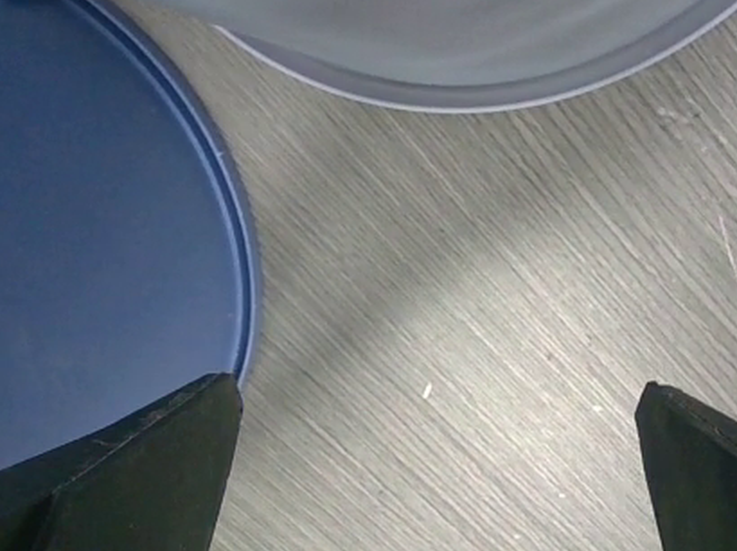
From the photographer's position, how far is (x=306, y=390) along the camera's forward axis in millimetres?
298

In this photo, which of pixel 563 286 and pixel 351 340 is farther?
pixel 351 340

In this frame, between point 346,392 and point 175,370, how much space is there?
0.230 ft

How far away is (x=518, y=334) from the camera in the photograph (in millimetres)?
270

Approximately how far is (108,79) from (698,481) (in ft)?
0.77

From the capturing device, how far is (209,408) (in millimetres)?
134

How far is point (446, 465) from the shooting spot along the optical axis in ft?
0.97

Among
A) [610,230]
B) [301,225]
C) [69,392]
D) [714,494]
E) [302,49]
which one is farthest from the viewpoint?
[69,392]

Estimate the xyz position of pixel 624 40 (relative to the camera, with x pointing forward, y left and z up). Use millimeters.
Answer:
(225, -83, 77)

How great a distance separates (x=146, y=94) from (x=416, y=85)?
0.10m

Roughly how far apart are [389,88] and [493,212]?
0.187 feet

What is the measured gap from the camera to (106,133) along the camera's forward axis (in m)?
0.27

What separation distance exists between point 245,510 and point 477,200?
0.600 ft

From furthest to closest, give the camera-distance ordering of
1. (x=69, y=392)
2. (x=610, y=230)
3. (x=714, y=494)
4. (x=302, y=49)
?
(x=69, y=392) > (x=610, y=230) > (x=302, y=49) > (x=714, y=494)

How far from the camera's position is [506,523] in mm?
301

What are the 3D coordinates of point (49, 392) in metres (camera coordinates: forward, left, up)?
(0.315, 0.136, -0.051)

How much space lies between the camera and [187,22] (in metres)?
0.26

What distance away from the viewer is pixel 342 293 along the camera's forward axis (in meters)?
0.28

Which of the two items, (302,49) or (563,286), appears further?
(563,286)

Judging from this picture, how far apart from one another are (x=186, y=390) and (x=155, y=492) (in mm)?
30

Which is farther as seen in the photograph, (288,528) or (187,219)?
(288,528)

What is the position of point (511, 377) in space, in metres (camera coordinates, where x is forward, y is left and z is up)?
(0.276, -0.057, -0.041)

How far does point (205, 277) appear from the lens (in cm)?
27.7
